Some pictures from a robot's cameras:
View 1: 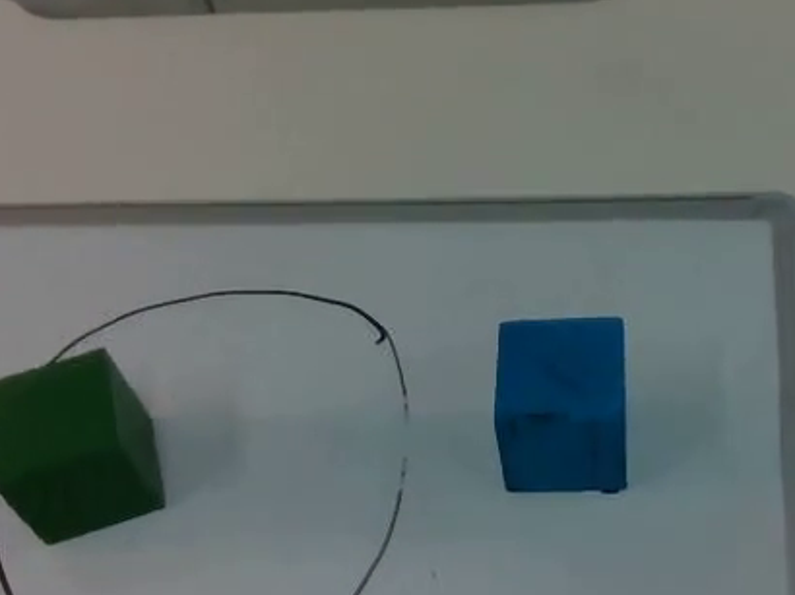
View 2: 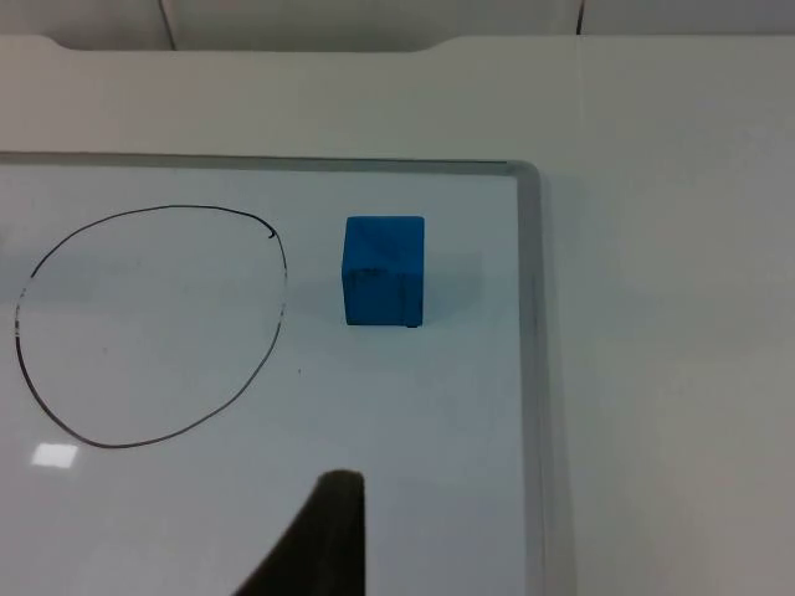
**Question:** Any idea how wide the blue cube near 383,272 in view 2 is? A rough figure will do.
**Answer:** 0.05m

